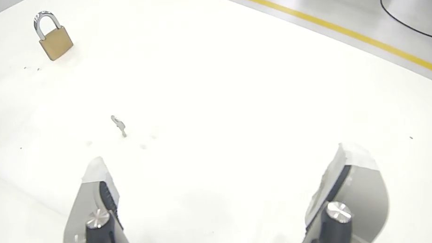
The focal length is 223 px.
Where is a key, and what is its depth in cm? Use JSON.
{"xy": [119, 124], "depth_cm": 26.5}
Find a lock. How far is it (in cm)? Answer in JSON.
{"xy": [54, 36], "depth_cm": 32.2}
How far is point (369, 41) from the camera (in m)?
1.638
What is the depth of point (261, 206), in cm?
23.3
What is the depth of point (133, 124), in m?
0.281
